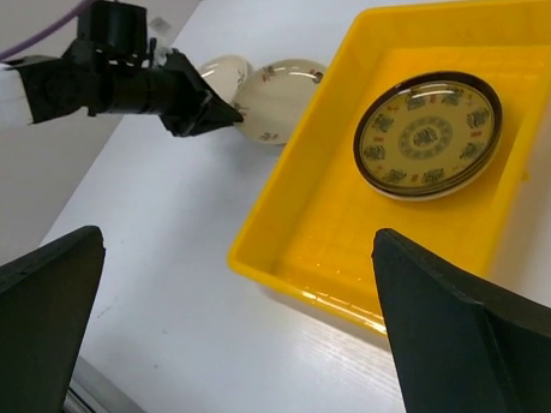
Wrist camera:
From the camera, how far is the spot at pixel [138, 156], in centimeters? 80.8 centimeters
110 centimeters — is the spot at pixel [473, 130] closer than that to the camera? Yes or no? yes
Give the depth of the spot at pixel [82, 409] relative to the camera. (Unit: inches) 22.9 inches
